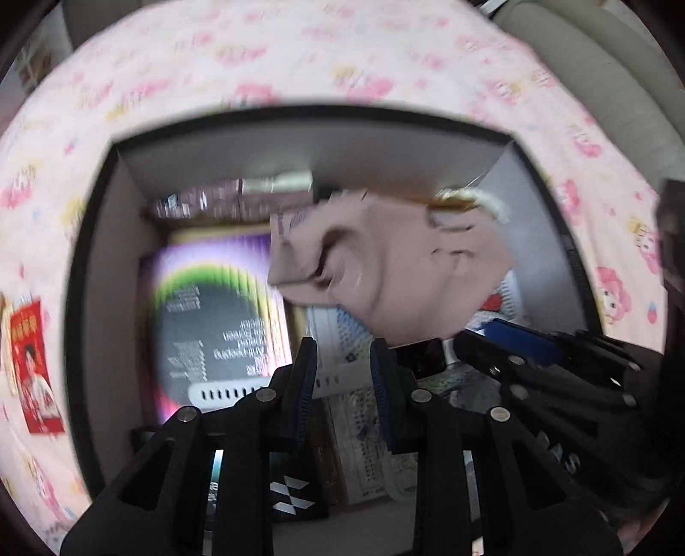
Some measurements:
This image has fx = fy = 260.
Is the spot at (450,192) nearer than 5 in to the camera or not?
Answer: No.
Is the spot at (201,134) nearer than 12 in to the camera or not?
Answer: Yes.
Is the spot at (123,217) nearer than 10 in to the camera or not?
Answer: Yes.
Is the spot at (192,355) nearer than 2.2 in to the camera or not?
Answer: No.
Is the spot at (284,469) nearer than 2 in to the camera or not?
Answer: No.
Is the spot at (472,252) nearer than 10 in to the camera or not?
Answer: Yes.
